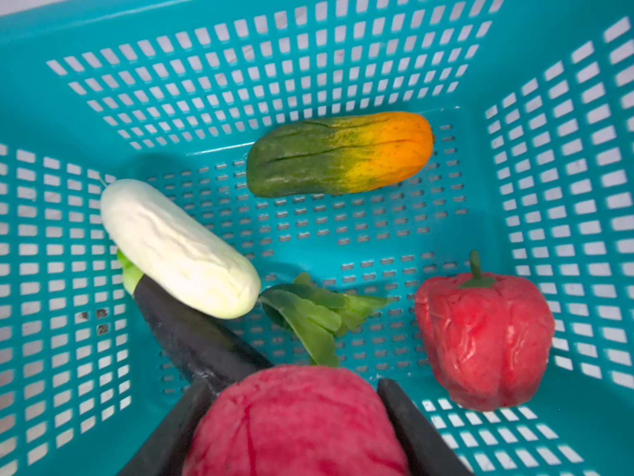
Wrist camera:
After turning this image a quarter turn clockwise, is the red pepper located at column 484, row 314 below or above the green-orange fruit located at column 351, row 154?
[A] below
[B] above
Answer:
[A]
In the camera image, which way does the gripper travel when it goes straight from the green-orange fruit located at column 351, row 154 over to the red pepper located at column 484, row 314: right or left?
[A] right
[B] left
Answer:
[A]
